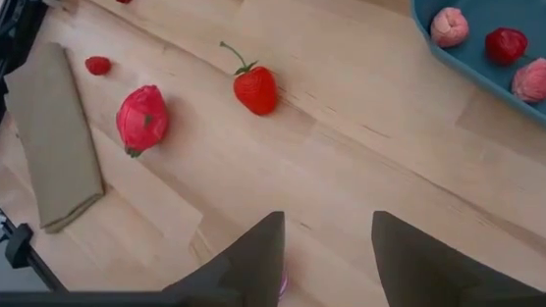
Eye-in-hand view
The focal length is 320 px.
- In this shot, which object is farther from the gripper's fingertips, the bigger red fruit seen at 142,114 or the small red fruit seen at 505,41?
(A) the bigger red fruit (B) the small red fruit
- A
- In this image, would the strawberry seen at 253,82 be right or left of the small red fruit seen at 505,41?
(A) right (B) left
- B
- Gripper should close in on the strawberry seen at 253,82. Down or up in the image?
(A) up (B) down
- A
